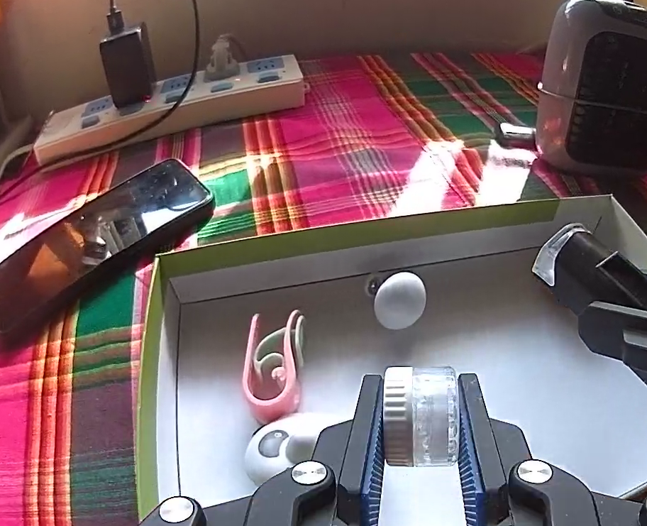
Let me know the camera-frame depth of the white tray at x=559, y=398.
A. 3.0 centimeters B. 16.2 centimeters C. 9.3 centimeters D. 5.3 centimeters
B.
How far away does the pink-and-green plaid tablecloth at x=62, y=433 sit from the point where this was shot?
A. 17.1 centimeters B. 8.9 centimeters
A.
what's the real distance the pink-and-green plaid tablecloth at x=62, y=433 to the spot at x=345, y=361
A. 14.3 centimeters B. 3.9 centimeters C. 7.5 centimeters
A.
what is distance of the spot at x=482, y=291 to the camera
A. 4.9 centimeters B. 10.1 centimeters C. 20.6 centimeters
C.
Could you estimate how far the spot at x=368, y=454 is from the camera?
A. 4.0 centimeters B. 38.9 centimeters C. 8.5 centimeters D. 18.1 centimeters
C.
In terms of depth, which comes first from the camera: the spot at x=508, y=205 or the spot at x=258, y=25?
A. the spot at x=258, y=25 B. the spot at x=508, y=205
B.
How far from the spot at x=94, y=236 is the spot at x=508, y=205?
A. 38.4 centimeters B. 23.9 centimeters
B.
